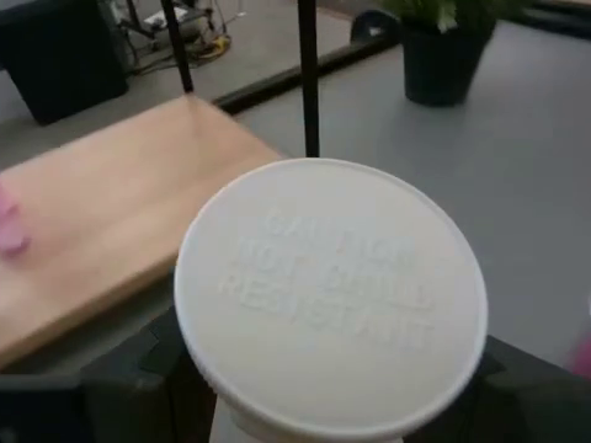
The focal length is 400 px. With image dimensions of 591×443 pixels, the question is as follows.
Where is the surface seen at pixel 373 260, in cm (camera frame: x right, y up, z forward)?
(1.3, -0.7, 6.8)

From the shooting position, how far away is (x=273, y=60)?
244.2cm

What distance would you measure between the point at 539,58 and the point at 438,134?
7.95 inches

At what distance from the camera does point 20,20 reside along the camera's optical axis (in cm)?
186.6

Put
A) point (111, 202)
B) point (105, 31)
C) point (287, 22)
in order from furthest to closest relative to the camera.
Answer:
point (287, 22) > point (105, 31) > point (111, 202)

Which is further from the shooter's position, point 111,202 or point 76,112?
point 76,112

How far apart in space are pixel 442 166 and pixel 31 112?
2452 millimetres

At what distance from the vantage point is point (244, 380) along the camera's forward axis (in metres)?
0.056

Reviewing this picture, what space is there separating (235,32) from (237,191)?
3.142 meters

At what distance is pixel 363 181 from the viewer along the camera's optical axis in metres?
0.077

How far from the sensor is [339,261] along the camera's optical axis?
0.067 metres

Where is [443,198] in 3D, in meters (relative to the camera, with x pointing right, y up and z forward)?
(0.117, 0.018, 0.328)

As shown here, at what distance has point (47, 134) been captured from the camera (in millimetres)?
2079

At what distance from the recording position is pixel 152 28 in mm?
2723

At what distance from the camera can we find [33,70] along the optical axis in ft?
6.593

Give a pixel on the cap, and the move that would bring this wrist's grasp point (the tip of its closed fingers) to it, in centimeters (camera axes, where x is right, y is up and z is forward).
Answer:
(325, 302), offset (0.4, 0.7, -4.6)

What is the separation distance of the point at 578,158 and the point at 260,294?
38.0 centimetres

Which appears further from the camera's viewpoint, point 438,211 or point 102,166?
point 102,166
